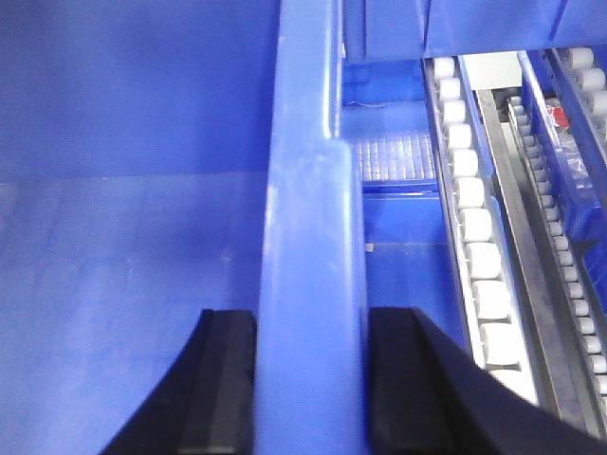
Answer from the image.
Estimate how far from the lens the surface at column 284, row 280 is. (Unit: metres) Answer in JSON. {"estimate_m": 0.101}
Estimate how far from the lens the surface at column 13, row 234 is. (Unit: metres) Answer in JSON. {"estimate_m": 0.324}
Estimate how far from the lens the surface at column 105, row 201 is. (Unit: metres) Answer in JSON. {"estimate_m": 0.327}
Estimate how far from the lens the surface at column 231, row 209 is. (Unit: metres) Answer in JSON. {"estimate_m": 0.317}
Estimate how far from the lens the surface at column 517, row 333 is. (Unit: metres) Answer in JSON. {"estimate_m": 0.355}
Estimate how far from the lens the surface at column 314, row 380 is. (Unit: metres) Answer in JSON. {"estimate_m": 0.091}
